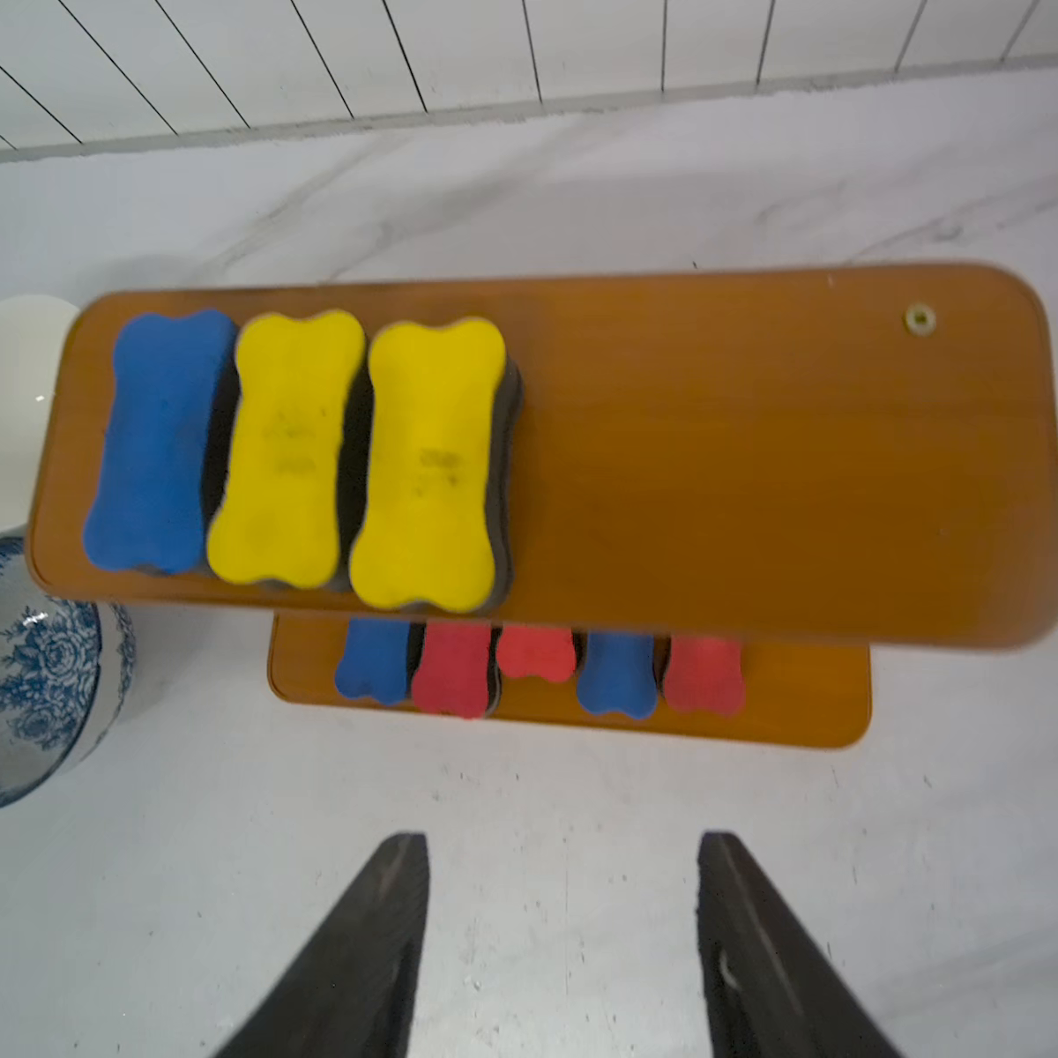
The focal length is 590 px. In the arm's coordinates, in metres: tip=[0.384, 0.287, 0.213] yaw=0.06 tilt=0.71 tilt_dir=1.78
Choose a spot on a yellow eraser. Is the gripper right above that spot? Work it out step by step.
Yellow eraser: pixel (298, 358)
Going straight down, the gripper lands at: (619, 744)
Error right in the image ~ -0.079 m
Error up in the image ~ 0.108 m
Image right, in the arm's axes = (cos(yaw), sin(yaw)) = (cos(0.06), sin(0.06)) = (0.998, 0.060)
Image up, in the arm's axes = (-sin(yaw), cos(yaw)) = (-0.060, 0.998)
Move = error right * image right + error up * image up = -0.079 * (0.998, 0.060) + 0.108 * (-0.060, 0.998) = (-0.085, 0.103) m
Target = tip + move = (0.384, 0.287) + (-0.085, 0.103) = (0.299, 0.390) m
Length of the move = sqrt((-0.085)**2 + 0.103**2) = 0.134 m
Lined up (within 0.02 m)? 0.134 >= 0.02, so no
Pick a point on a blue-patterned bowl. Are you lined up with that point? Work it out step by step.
Blue-patterned bowl: pixel (11, 663)
Going straight down, the gripper lands at: (619, 744)
Error right in the image ~ -0.330 m
Error up in the image ~ 0.035 m
Image right, in the arm's axes = (cos(yaw), sin(yaw)) = (cos(0.06), sin(0.06)) = (0.998, 0.060)
Image up, in the arm's axes = (-sin(yaw), cos(yaw)) = (-0.060, 0.998)
Move = error right * image right + error up * image up = -0.330 * (0.998, 0.060) + 0.035 * (-0.060, 0.998) = (-0.331, 0.015) m
Target = tip + move = (0.384, 0.287) + (-0.331, 0.015) = (0.053, 0.302) m
Length of the move = sqrt((-0.331)**2 + 0.015**2) = 0.331 m
Lined up (within 0.02 m)? 0.331 >= 0.02, so no
